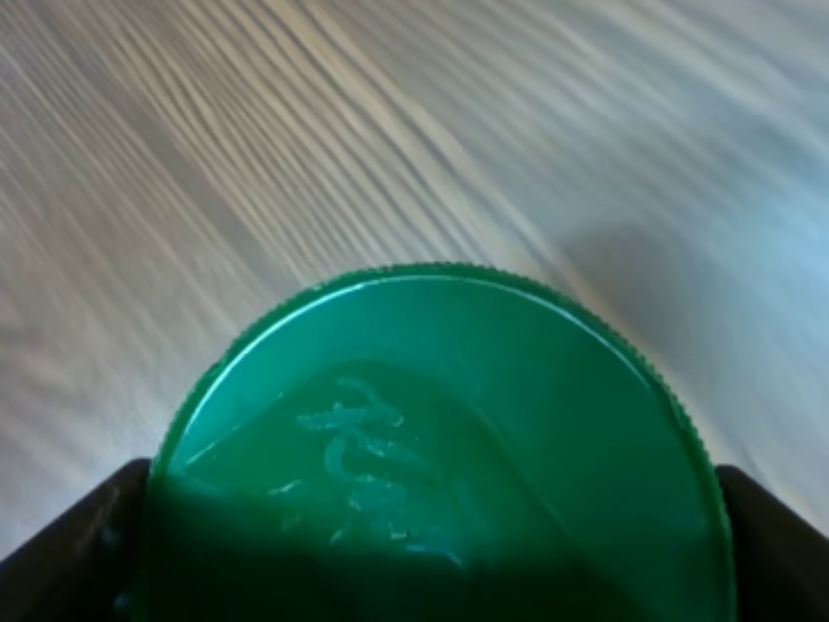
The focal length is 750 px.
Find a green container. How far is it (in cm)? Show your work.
Pixel: (432, 485)
Endpoints: (159, 455), (706, 455)
Size in the image = 706 − 159 = 547 px
Physical size ≈ 6.0 cm
Depth = focal length × physical size ÷ size in the image = 750 × 6.0 ÷ 547 = 8.2 cm
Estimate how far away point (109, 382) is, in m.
0.27
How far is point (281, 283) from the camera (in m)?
0.26
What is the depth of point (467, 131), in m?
0.24
